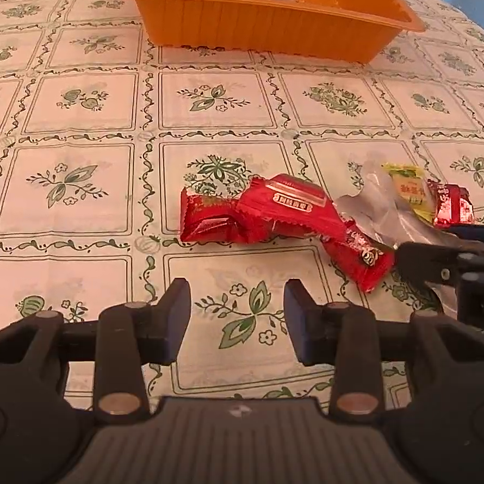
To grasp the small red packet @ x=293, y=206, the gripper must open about 2.9 centimetres.
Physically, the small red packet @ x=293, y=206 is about 4.9 centimetres in length.
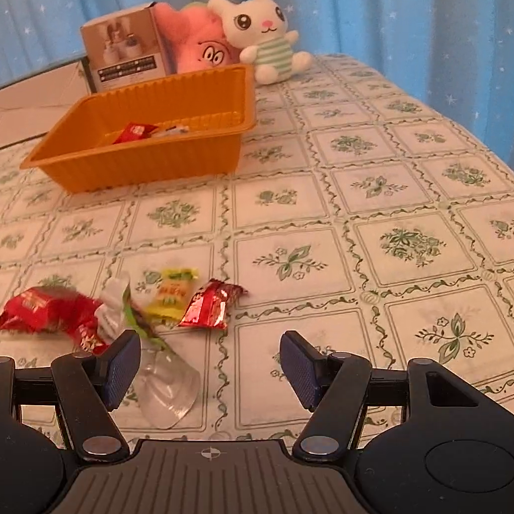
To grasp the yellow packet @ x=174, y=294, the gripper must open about 2.6 centimetres.
